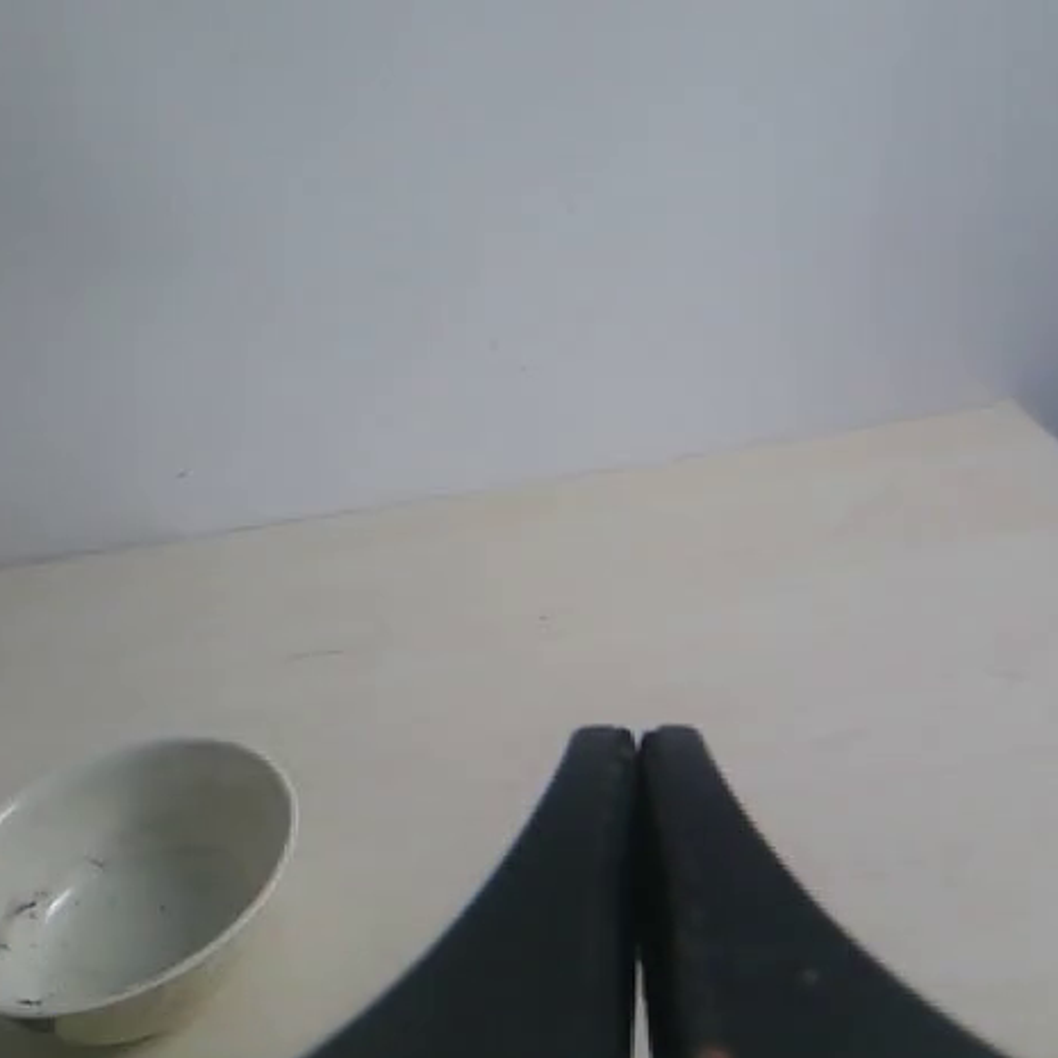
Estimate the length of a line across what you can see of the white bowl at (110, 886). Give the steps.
Actual size ≈ 12.1 cm
Edges: (3, 1016), (213, 738)
Apparent size = √((213 − 3)² + (1016 − 738)²) = 348 px
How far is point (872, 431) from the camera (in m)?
0.740
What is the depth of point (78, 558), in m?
0.673
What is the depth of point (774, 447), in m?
0.731
